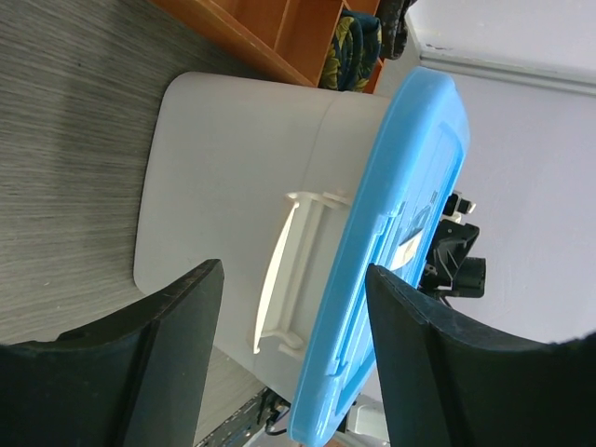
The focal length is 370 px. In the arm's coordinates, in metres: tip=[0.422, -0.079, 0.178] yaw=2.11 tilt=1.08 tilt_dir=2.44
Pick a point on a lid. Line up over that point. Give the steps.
Lid: at (423, 139)
Where the gripper would land: (60, 176)
Gap right in the image ≈ 0.063 m
Gap up in the image ≈ 0.041 m
Image right, in the arm's axes = (cos(yaw), sin(yaw)) = (cos(2.11), sin(2.11)) = (-0.513, 0.858)
Image up, in the arm's axes = (-sin(yaw), cos(yaw)) = (-0.858, -0.513)
Move = gap right * image right + gap up * image up = 0.063 * (-0.513, 0.858) + 0.041 * (-0.858, -0.513) = (-0.067, 0.033) m
Target = tip + move = (0.422, -0.079) + (-0.067, 0.033) = (0.355, -0.046) m
Length of the move = sqrt((-0.067)^2 + 0.033^2) = 0.075 m
Lined up to begin with (within 0.02 m)? 0.075 >= 0.02, so no
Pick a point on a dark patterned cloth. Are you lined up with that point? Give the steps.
Dark patterned cloth: at (394, 47)
Where the gripper would land: (60, 176)
Gap right in the image ≈ 0.385 m
Gap up in the image ≈ 0.033 m
Image right, in the arm's axes = (cos(yaw), sin(yaw)) = (cos(2.11), sin(2.11)) = (-0.513, 0.858)
Image up, in the arm's axes = (-sin(yaw), cos(yaw)) = (-0.858, -0.513)
Move = gap right * image right + gap up * image up = 0.385 * (-0.513, 0.858) + 0.033 * (-0.858, -0.513) = (-0.226, 0.313) m
Target = tip + move = (0.422, -0.079) + (-0.226, 0.313) = (0.196, 0.234) m
Length of the move = sqrt((-0.226)^2 + 0.313^2) = 0.386 m
Lined up (within 0.02 m)? 0.386 >= 0.02, so no
